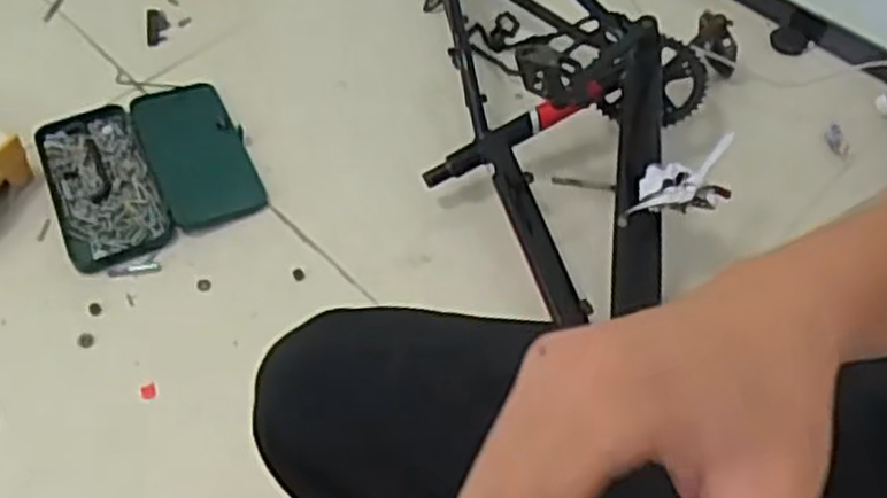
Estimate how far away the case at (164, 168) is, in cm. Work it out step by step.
Edge pixels: (52, 206), (245, 137)
Real size ≈ 26.6 cm
Apparent size = √((245 - 52)² + (206 - 137)²) = 205 px
Focal length ≈ 900 px
Distance from the camera = focal length · real size / apparent size = 900 · 26.6 / 205 = 116.8 cm
